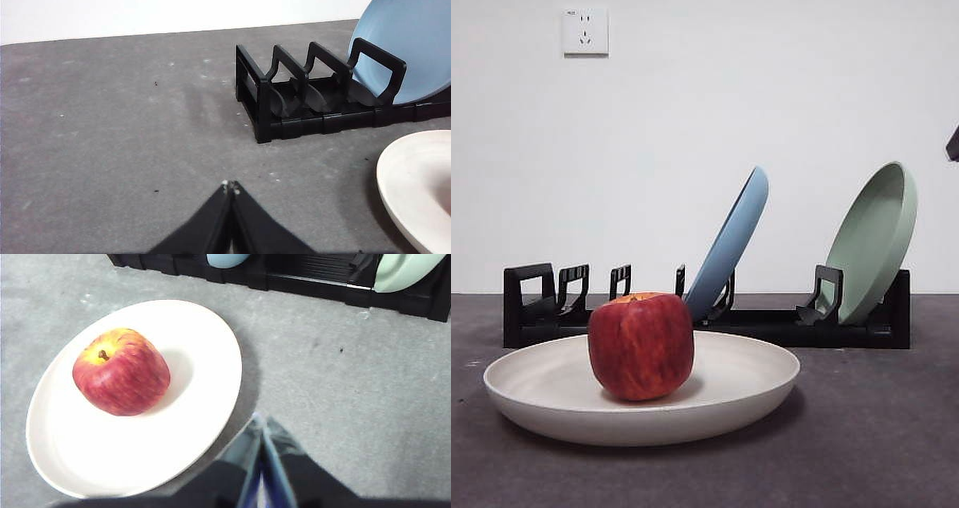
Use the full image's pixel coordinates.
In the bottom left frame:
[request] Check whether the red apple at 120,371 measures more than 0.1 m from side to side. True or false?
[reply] False
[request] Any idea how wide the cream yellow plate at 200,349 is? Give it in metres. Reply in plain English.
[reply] The span of the cream yellow plate at 200,349 from edge to edge is 0.197 m.
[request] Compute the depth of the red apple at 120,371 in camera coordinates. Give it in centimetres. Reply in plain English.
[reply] The red apple at 120,371 is at a depth of 28.1 cm.
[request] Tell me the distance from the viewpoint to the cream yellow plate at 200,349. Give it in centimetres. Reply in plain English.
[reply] Measured from the camera, the cream yellow plate at 200,349 is 35.2 cm away.
